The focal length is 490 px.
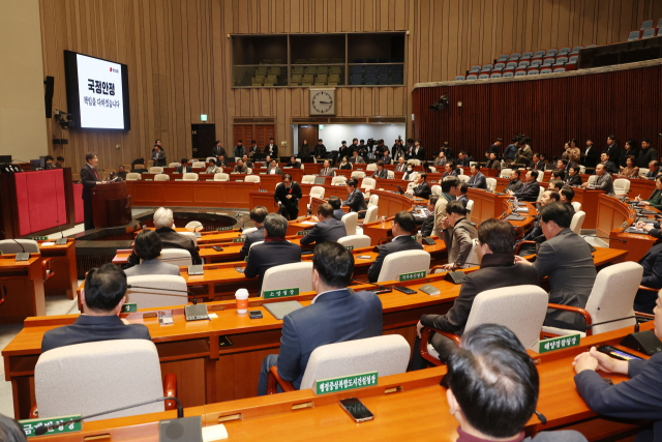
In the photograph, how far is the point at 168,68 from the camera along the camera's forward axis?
1730 cm

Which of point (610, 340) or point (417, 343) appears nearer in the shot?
point (610, 340)

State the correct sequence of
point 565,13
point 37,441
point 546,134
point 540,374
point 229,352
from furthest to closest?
1. point 565,13
2. point 546,134
3. point 229,352
4. point 540,374
5. point 37,441

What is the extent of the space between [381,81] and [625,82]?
8.28m

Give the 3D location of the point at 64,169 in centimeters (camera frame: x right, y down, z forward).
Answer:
(-510, -99, 945)

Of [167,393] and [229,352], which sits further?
[229,352]

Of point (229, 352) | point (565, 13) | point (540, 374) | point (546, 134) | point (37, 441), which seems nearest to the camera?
point (37, 441)

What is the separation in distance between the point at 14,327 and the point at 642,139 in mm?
11947

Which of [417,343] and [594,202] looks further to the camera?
[594,202]

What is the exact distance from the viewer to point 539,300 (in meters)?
2.42

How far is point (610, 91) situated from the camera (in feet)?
37.9

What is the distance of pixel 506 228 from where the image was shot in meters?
2.78

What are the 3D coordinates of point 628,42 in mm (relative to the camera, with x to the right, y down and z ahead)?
(6531, -3907, 10836)

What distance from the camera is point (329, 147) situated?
19109 millimetres

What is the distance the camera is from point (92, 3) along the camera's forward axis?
13.3 meters

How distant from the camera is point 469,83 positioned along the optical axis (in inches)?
591

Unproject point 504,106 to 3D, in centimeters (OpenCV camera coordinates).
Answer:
(503, -334, 1434)

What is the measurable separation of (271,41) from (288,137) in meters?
4.04

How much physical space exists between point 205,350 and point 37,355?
2.57 feet

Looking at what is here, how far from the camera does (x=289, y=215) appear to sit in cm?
1014

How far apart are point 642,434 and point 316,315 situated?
1359mm

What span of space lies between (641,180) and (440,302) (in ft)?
22.2

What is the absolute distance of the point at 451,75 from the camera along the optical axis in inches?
680
